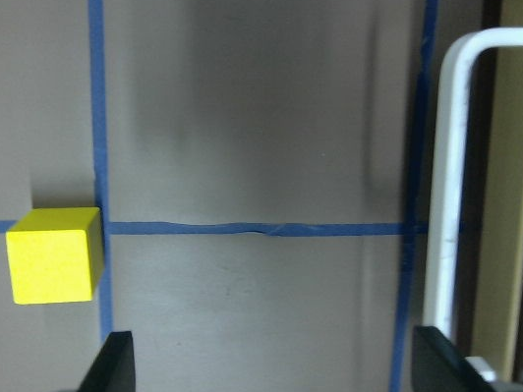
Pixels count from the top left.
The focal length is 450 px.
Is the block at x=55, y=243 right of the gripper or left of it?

For alignment with the block at x=55, y=243, the direction of travel is left.

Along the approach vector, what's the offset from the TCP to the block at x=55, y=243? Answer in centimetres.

For the fingertips to be even with the block at x=55, y=243, the arm must advance 13.8 centimetres.

